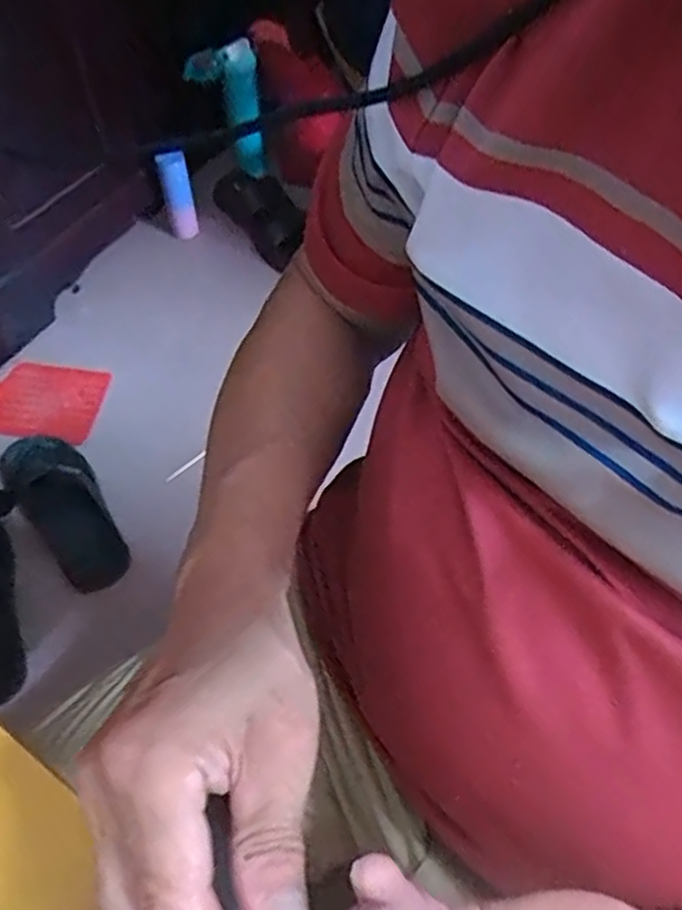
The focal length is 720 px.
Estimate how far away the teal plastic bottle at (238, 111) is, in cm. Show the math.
Edge pixels: (202, 50), (265, 175)
Actual size ≈ 23.4 cm
Size in pixels = √((265 - 202)² + (175 - 50)²) = 140 px
Distance = focal length · actual size / size in pixels = 720 · 23.4 / 140 = 120.3 cm
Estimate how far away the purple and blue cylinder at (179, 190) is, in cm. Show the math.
Edge pixels: (168, 152), (188, 240)
Actual size ≈ 14.7 cm
Size in pixels = √((188 - 168)² + (240 - 152)²) = 90 px
Distance = focal length · actual size / size in pixels = 720 · 14.7 / 90 = 117.6 cm
